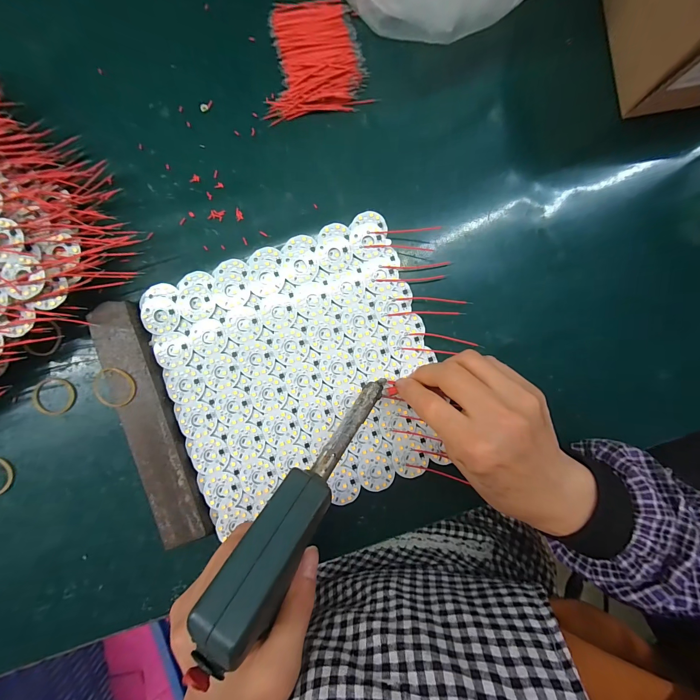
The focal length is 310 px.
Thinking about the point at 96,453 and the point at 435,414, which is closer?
the point at 435,414

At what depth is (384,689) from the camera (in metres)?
0.166

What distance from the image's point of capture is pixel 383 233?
0.895 ft

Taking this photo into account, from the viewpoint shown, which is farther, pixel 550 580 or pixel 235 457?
pixel 550 580

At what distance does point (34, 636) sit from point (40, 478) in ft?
0.415

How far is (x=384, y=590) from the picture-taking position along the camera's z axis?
232mm

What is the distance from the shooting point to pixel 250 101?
273mm

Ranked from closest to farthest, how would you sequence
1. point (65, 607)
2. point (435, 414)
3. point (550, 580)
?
1. point (435, 414)
2. point (65, 607)
3. point (550, 580)

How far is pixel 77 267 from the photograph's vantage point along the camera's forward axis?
23.8 centimetres

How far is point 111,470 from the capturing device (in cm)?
26.2

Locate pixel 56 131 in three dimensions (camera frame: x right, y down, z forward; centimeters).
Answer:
(-23.5, -17.5, 25.2)

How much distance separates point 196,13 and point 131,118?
109mm

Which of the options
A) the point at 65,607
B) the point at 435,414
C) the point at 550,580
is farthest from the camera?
the point at 550,580

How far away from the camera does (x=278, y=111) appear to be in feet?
0.895

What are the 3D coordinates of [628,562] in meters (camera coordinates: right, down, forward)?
(0.182, 0.139, 0.206)

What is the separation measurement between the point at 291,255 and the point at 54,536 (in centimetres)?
30.4

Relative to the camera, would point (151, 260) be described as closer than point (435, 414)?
No

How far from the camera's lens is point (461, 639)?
185 millimetres

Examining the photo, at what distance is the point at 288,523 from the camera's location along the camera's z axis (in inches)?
6.33

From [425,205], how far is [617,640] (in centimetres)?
35.1

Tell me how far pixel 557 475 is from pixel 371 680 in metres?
0.161

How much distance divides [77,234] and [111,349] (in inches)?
3.67

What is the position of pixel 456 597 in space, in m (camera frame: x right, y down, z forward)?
(0.074, 0.172, 0.219)
